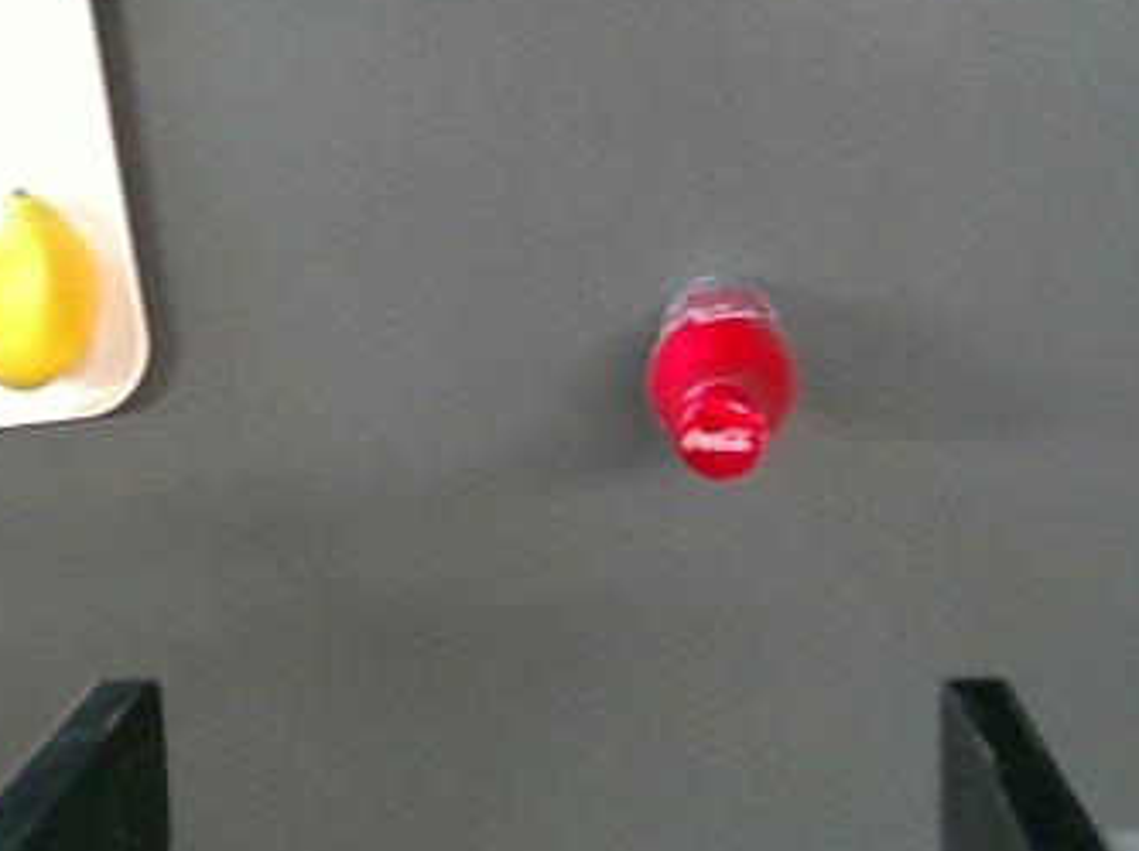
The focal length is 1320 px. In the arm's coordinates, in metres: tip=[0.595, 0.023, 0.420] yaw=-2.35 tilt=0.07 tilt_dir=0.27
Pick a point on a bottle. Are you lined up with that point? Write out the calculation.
Bottle: at (723, 370)
Where the gripper would land: (660, 279)
Gap right in the picture ≈ 0.025 m
Gap up in the picture ≈ -0.011 m
Picture right, in the arm's axes = (cos(yaw), sin(yaw)) = (cos(-2.35), sin(-2.35)) = (-0.703, -0.711)
Picture up, in the arm's axes = (-sin(yaw), cos(yaw)) = (0.711, -0.703)
Move = gap right · picture right + gap up · picture up = 0.025 · (-0.703, -0.711) + (-0.011) · (0.711, -0.703) = (-0.025, -0.010) m
Target = tip + move = (0.595, 0.023) + (-0.025, -0.010) = (0.570, 0.013) m
Length of the move = √((-0.025)² + (-0.010)²) = 0.027 m
Lined up (within 0.02 m)? 0.027 ≥ 0.02, so no
